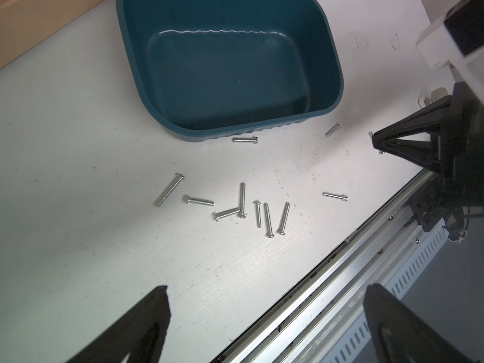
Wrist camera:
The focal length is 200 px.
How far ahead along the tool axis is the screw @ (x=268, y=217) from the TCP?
Approx. 6.4 in
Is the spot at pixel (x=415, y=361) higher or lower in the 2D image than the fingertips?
Lower
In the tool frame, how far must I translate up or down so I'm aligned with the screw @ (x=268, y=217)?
Down: 3.2 in
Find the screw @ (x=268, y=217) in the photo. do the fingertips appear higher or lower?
Lower
